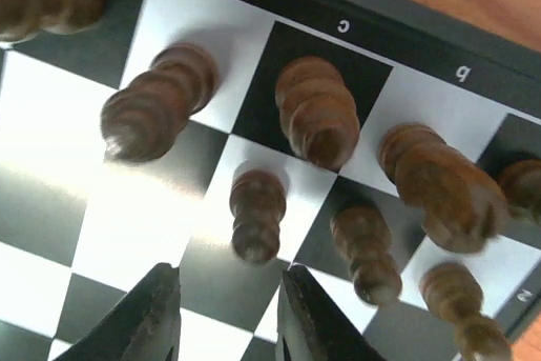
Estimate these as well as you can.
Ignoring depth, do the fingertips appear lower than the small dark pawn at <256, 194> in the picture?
yes
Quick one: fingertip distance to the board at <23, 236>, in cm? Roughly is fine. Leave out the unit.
7
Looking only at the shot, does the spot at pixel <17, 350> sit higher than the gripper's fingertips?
no
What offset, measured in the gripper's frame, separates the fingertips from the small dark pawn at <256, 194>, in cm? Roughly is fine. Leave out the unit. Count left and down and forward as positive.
(-1, -1, 2)
